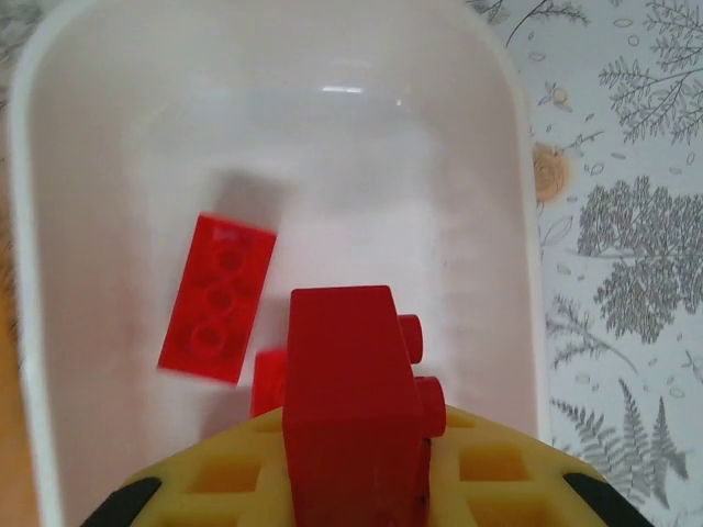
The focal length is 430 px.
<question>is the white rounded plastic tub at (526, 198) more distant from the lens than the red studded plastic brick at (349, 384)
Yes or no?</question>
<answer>Yes</answer>
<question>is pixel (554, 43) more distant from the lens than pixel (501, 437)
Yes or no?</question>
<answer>Yes</answer>
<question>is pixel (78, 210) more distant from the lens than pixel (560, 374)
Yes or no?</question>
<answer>No</answer>
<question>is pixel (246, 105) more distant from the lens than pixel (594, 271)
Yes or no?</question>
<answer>No</answer>
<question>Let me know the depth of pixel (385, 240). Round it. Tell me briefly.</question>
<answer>I'd estimate 8in.</answer>
